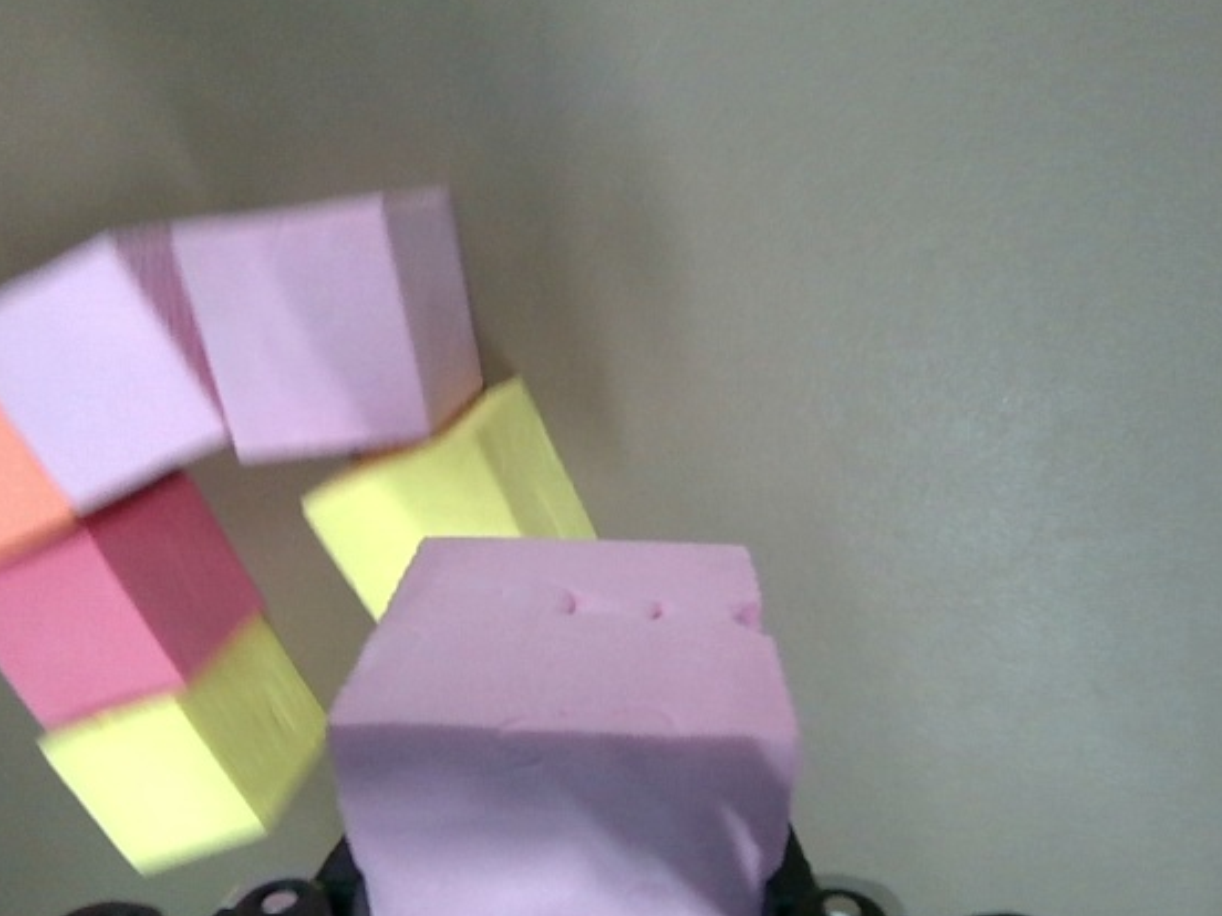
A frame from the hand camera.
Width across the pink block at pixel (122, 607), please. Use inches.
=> Somewhere near 2.2 in.
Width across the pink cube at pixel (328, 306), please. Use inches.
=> Somewhere near 3.1 in.
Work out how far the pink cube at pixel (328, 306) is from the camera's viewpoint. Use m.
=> About 0.225 m.
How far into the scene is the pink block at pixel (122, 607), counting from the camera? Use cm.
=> Estimated at 27.2 cm.
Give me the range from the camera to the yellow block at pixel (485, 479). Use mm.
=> I'd estimate 240 mm.
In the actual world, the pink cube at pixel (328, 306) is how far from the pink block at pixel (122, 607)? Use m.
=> That's roughly 0.127 m.
